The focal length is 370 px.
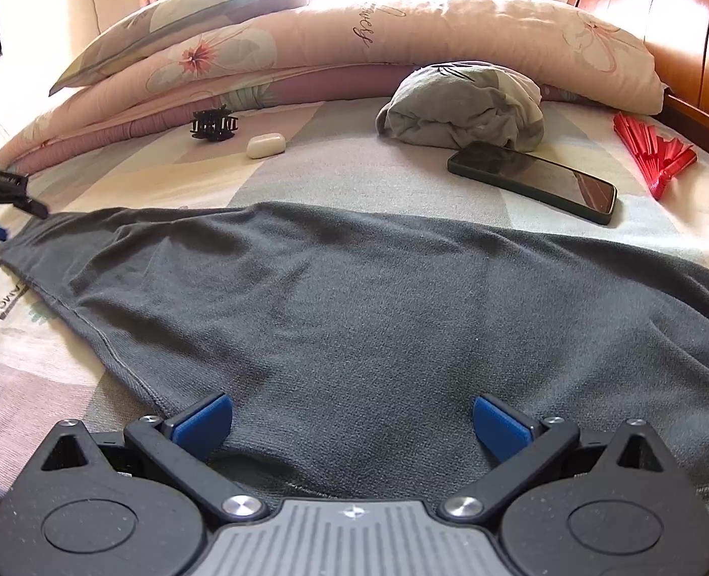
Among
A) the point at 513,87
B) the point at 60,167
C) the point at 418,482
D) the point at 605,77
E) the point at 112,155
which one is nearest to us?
the point at 418,482

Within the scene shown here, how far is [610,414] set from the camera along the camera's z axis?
122mm

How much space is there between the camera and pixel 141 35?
24.43 inches

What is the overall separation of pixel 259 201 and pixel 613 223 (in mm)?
306

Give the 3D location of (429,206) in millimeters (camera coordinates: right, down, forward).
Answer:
(58, -64, 283)

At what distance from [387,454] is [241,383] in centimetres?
7.2

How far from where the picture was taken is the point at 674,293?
168 mm

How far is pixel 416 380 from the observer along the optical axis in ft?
0.510

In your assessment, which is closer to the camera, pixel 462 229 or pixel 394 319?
pixel 394 319

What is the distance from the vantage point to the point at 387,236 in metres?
0.244

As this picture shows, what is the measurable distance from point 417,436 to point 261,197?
260 mm

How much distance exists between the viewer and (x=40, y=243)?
347mm

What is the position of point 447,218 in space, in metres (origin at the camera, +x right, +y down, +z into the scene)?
(0.068, -0.052, 0.268)

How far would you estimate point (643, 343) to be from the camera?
0.463 feet

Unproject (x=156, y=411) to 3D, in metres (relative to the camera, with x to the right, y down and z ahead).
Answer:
(-0.092, 0.056, 0.150)

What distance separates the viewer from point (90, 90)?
0.674 metres

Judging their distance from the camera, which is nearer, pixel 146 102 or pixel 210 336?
pixel 210 336

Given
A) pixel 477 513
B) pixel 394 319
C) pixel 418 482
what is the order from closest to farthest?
pixel 477 513 < pixel 418 482 < pixel 394 319

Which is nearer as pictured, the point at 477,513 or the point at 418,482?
the point at 477,513

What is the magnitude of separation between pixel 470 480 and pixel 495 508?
0.073 meters

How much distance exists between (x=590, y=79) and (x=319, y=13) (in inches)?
19.32

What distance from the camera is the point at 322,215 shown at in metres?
0.271

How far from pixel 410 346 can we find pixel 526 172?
0.234 meters
